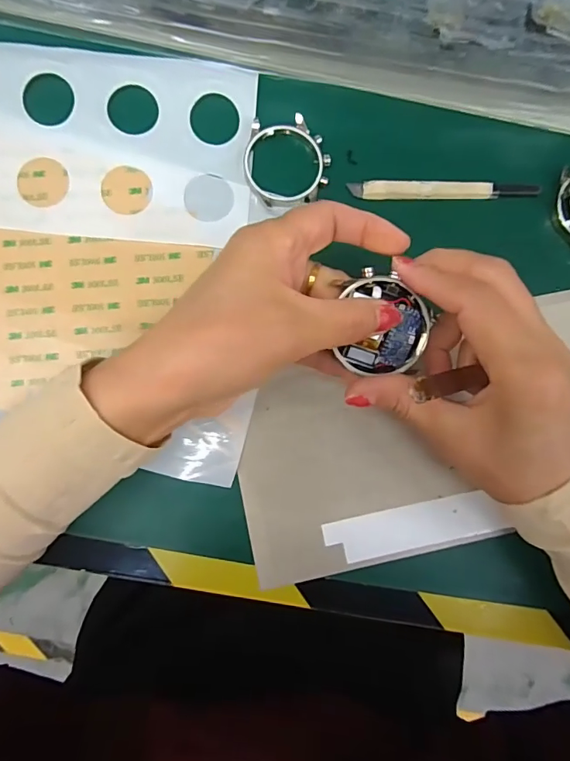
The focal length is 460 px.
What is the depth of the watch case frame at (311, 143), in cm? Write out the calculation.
Opposite edges: (295, 113), (295, 204)
Actual span parallel to the image plane ≈ 5.2 cm
Apparent span = 204 - 113 = 91 px
Depth = focal length * actual span / apparent span = 460 * 5.2 / 91 = 26.3 cm
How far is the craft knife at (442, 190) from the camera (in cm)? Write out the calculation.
Opposite edges: (348, 190), (540, 190)
Actual span parallel to the image plane ≈ 11.3 cm
Apparent span = 540 - 348 = 192 px
Depth = focal length * actual span / apparent span = 460 * 11.3 / 192 = 27.1 cm
